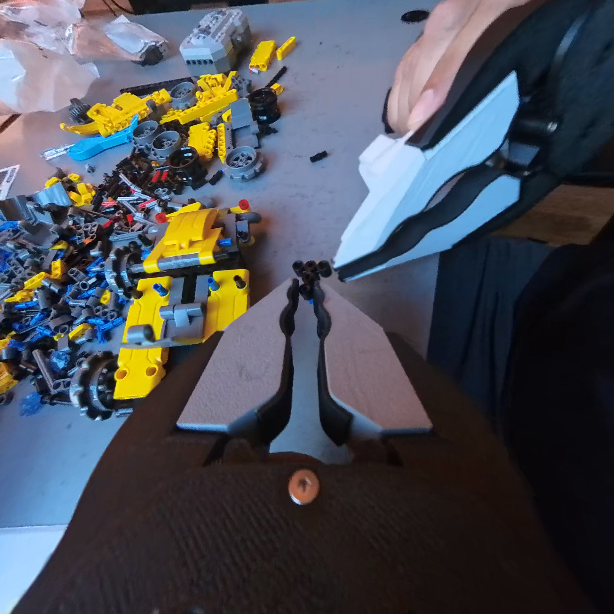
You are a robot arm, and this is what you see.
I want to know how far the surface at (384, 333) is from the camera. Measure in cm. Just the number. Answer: 9
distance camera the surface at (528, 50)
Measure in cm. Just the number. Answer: 9
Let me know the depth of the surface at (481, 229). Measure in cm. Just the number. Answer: 14
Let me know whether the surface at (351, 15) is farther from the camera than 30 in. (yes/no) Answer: no
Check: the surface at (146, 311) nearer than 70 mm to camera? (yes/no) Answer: no
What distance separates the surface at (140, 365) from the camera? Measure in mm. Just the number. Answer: 141
